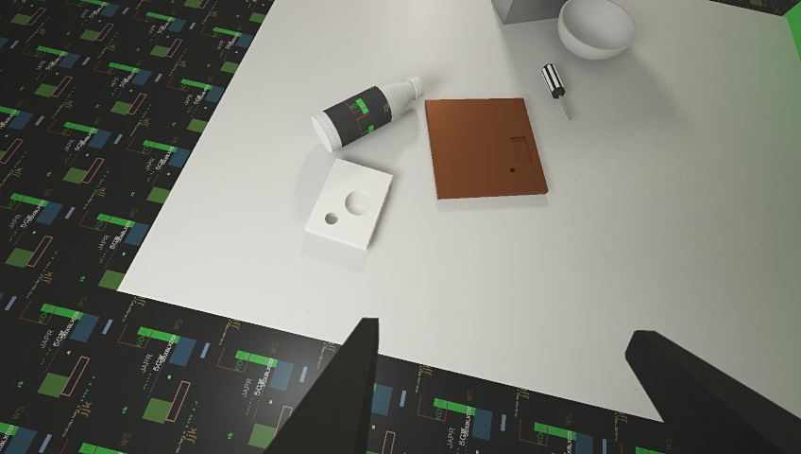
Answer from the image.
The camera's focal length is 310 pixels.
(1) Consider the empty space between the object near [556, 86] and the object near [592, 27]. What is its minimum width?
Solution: 4.2 centimetres
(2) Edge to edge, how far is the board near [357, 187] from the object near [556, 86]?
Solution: 28.6 centimetres
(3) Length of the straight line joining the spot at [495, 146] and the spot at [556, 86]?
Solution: 15.1 centimetres
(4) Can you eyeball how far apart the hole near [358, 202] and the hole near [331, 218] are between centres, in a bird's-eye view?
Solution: 4.0 centimetres
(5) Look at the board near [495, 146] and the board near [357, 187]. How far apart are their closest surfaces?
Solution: 5.8 centimetres
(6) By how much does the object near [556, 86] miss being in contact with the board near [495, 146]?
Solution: 4.9 centimetres
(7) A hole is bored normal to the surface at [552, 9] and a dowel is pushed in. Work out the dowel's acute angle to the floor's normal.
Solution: 90 deg
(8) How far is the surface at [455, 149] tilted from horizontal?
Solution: 0 deg
